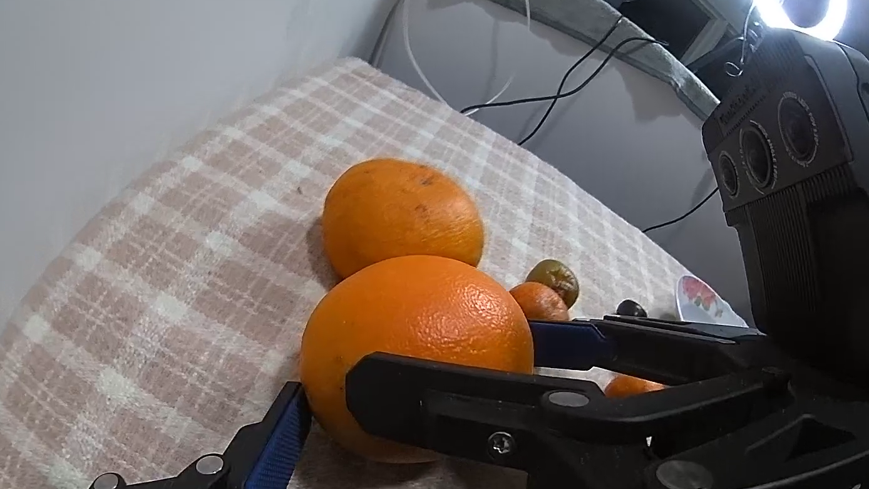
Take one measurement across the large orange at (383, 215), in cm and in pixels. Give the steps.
Actual size ~ 6.6 cm
Edge pixels: (322, 221), (476, 207)
Size in the image = sqrt((476 - 322)**2 + (221 - 207)**2) = 155 px
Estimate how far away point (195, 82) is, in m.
0.161
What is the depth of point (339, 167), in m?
0.225
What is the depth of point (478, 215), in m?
0.167
